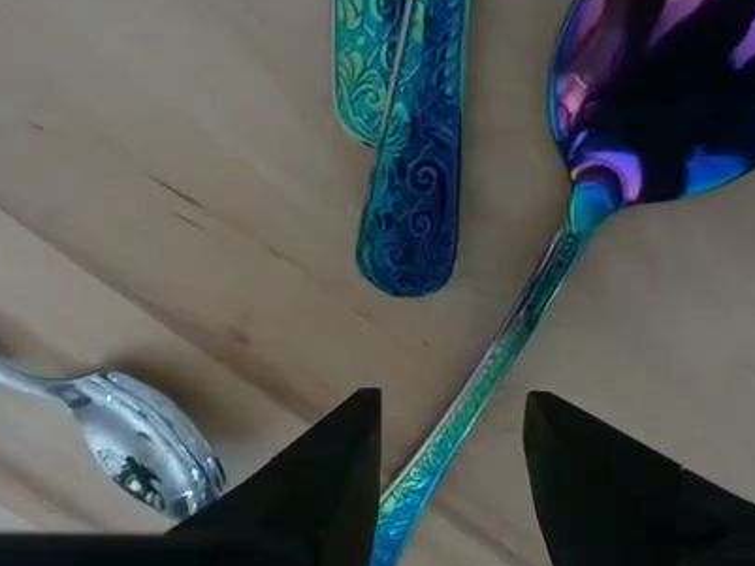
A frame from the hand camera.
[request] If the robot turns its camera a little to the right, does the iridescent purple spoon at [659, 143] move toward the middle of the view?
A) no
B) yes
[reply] B
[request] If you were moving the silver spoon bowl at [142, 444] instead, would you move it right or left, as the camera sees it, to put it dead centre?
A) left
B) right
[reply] B
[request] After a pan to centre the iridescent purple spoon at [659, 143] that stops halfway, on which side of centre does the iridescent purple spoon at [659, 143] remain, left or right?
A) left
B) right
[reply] B
